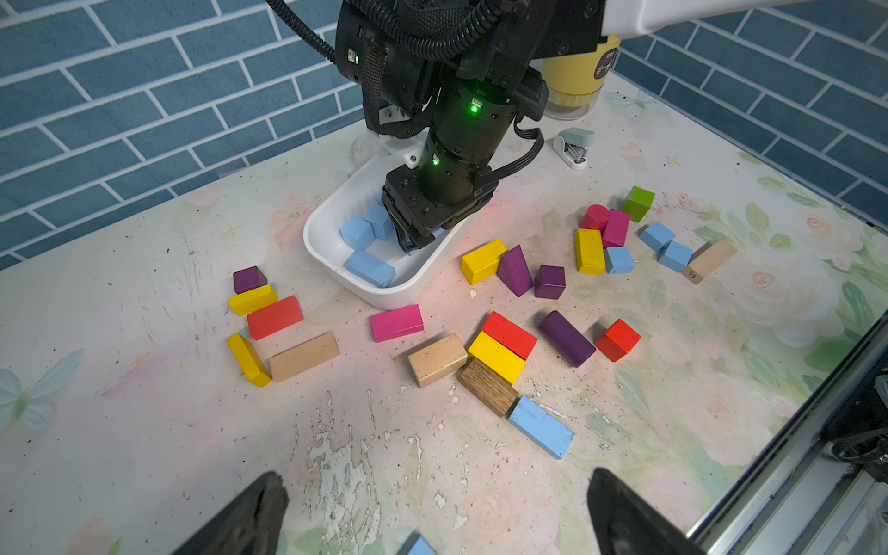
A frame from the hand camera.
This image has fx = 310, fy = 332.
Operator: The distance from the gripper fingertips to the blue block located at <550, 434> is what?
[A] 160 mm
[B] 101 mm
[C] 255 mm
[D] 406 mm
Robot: C
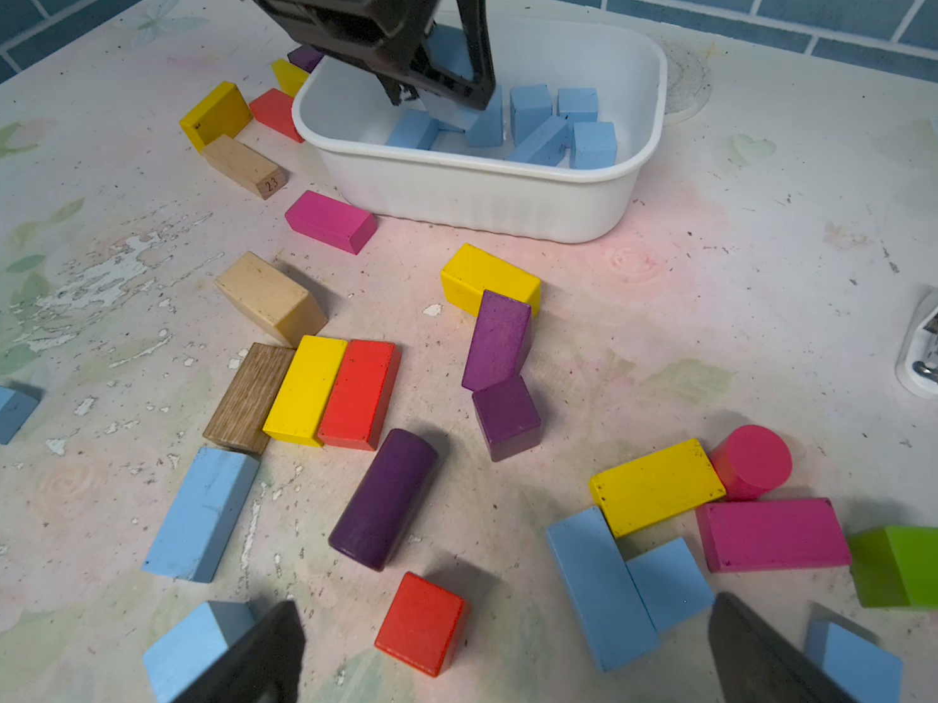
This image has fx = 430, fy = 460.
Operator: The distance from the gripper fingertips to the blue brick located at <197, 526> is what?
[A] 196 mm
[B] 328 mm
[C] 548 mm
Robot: A
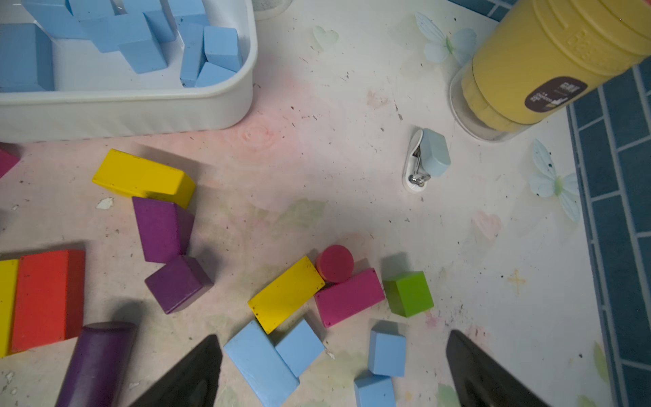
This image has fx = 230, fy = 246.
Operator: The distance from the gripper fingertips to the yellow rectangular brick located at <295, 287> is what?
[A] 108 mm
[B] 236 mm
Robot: A
